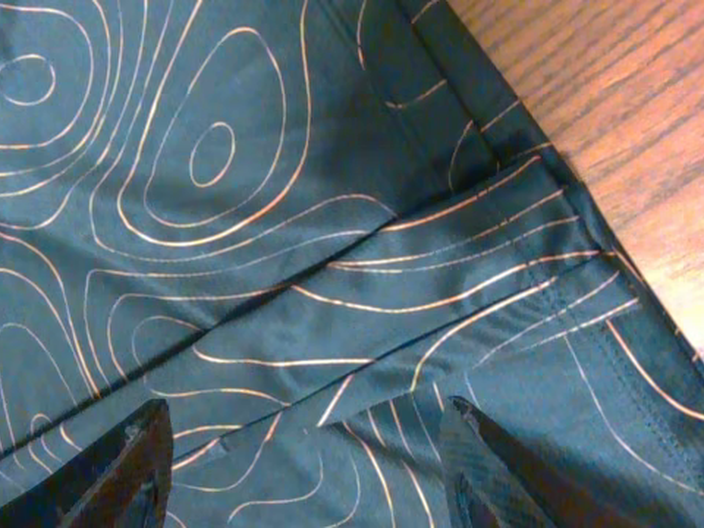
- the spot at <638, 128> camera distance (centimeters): 14.0
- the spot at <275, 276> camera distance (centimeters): 17.5
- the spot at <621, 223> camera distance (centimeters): 14.6
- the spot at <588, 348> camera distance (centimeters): 15.4
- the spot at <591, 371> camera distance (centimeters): 15.5
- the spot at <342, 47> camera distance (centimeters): 15.5
